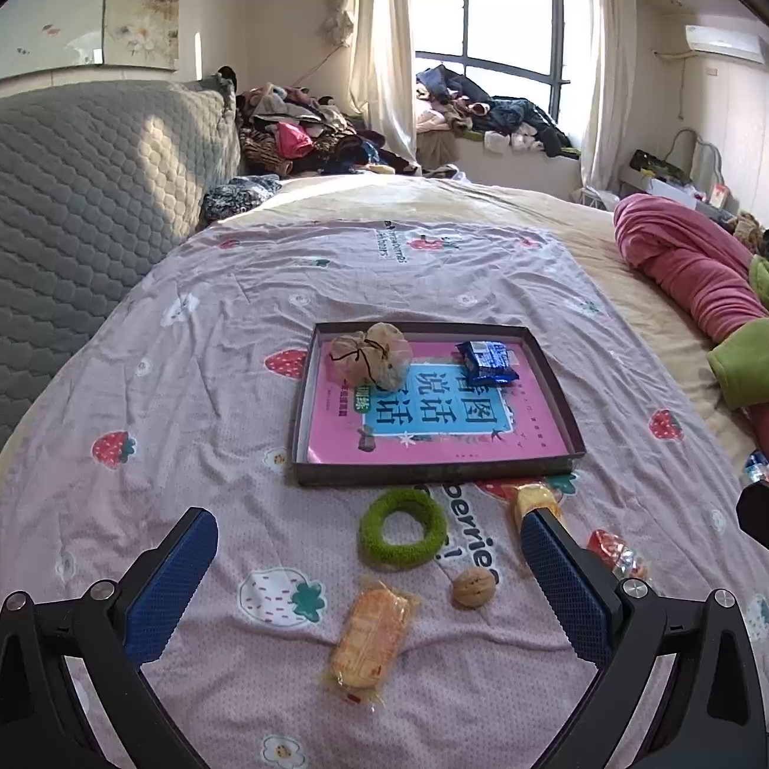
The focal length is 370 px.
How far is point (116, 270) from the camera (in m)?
0.64
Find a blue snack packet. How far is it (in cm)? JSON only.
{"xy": [488, 361], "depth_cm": 43.8}
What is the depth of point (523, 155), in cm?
212.1
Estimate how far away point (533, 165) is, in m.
2.17
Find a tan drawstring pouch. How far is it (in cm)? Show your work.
Location: (372, 355)
Opposite edges: (329, 352), (410, 358)
Span in the image = √((410 - 329)² + (358 - 352)²) = 81 px
Real span ≈ 9.9 cm
Depth = focal length · real span / span in the image = 370 · 9.9 / 81 = 45.2 cm
